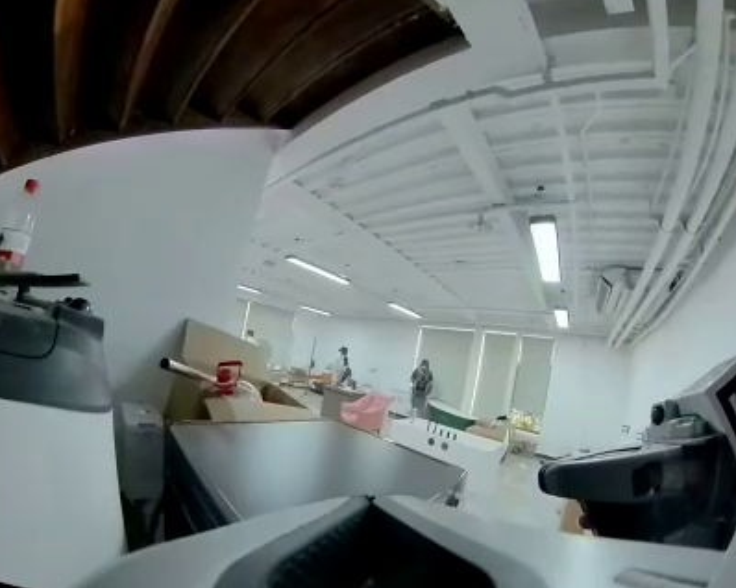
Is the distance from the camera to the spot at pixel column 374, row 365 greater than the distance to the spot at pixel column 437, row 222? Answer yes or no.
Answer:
Yes.
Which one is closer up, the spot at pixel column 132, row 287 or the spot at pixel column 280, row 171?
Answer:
The spot at pixel column 132, row 287.
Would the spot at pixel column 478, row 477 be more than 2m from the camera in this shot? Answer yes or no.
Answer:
Yes.
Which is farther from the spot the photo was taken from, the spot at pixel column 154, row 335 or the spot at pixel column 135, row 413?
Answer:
The spot at pixel column 154, row 335.
